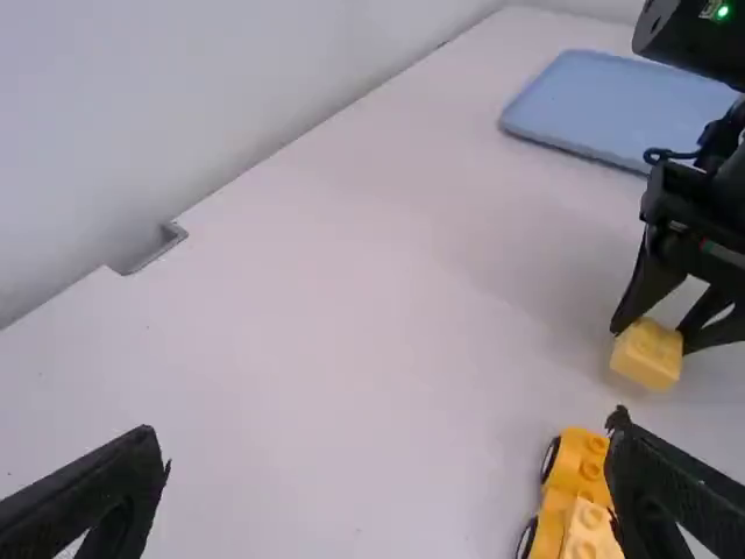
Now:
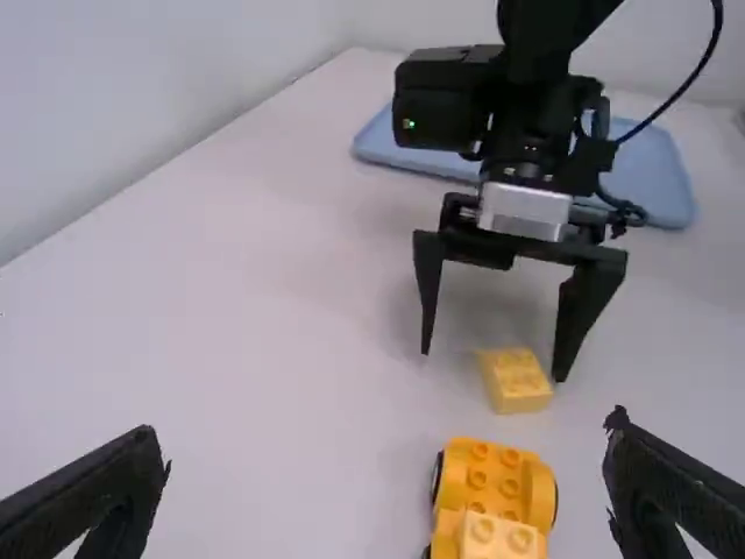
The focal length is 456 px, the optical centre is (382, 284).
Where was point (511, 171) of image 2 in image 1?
moved
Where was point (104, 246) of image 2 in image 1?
[269, 199]
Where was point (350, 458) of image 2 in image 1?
[469, 425]
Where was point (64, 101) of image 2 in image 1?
[250, 68]
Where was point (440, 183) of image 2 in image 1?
[588, 165]
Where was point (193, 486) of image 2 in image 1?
[334, 420]
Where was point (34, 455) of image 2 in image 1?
[217, 370]
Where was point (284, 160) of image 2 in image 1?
[431, 128]
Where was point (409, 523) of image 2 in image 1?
[516, 494]
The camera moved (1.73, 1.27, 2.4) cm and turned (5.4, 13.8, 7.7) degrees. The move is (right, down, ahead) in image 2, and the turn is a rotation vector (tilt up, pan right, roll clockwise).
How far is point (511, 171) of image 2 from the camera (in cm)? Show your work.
Match in image 1: it moved, so can't triangulate
Depth ≈ 24.3 cm
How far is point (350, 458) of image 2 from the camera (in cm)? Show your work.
Match in image 1: (469, 425)
Lens distortion: small
Without the rotation = (469, 425) rotated by (-5.4, -13.8, -7.7) degrees = (381, 464)
Parallax in x = 381 − 350 = 31 px
Pixels from centre = 381 − 382 = -1 px
Depth = (focal length × move right − pixels from centre × move ahead) ÷ parallax = (456 × 1.73 − (-1) × 2.4) ÷ 31 = (788.88 − (-2.4)) ÷ 31 = 791.28 ÷ 31 = 25.5 cm
